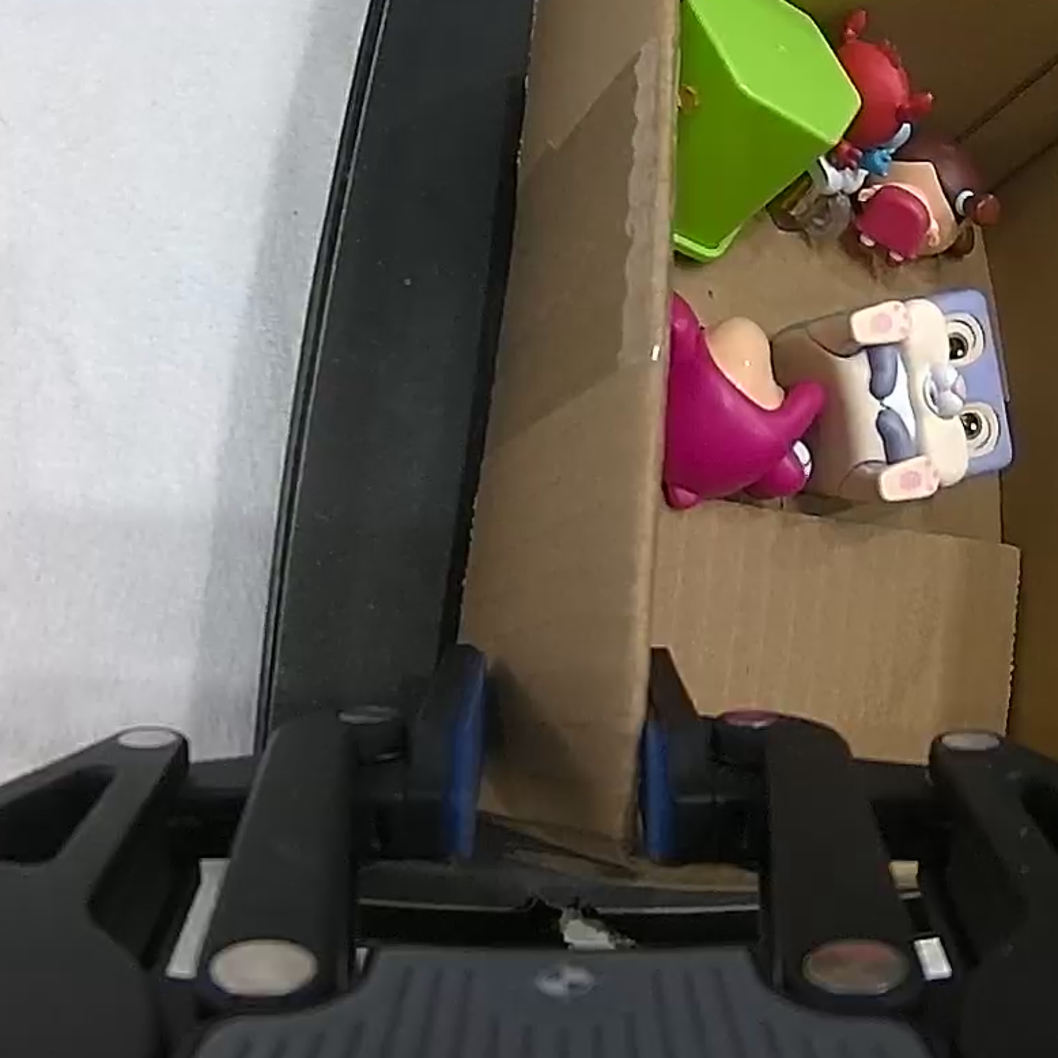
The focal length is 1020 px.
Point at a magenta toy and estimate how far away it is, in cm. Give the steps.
Position in the image: (735, 429)
Edges: (740, 493), (749, 321)
Size in the image = sqrt((749 - 740)^2 + (493 - 321)^2) = 172 px
True size: about 3.8 cm
Distance from the camera = focal length * true size / size in the image = 1020 * 3.8 / 172 = 22.5 cm
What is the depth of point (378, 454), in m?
0.227
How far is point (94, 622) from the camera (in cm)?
19.6
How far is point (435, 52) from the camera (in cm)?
26.1
